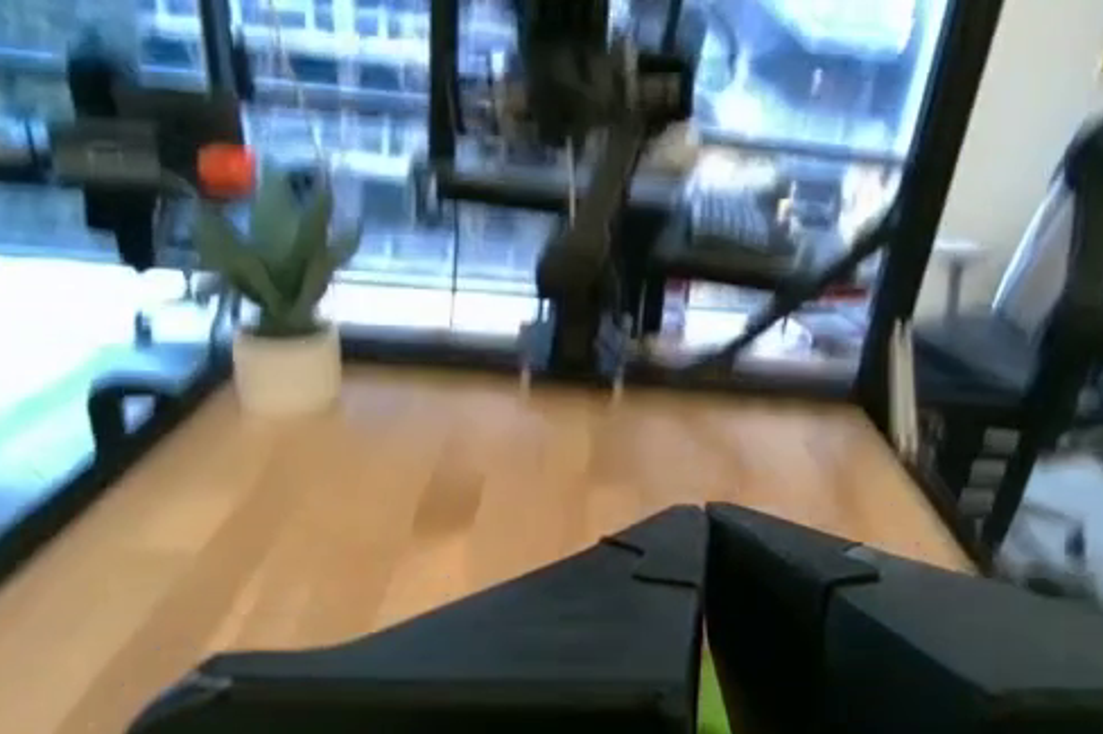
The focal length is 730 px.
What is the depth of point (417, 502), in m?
0.604
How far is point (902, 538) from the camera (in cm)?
64.9
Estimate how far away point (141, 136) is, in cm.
166.5
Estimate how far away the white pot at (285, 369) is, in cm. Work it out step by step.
True size ~ 7.3 cm
Opposite edges: (285, 339), (289, 414)
Size in the image = sqrt((289 - 285)**2 + (414 - 339)**2) = 75 px
Depth = focal length * true size / size in the image = 730 * 7.3 / 75 = 71.1 cm
